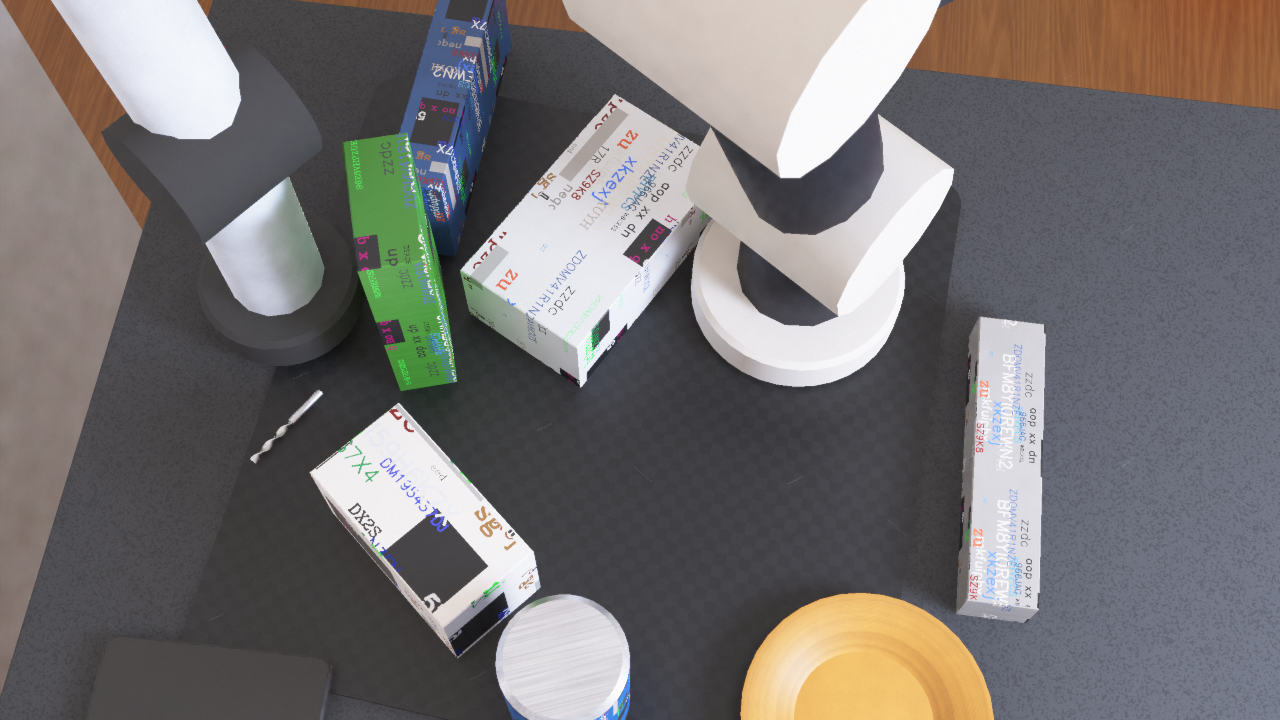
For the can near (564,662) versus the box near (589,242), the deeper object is the box.
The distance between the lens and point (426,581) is 86.0 cm.
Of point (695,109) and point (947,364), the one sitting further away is point (947,364).
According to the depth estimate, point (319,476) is 88.6 cm from the camera.
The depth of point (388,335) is 91.5 cm.
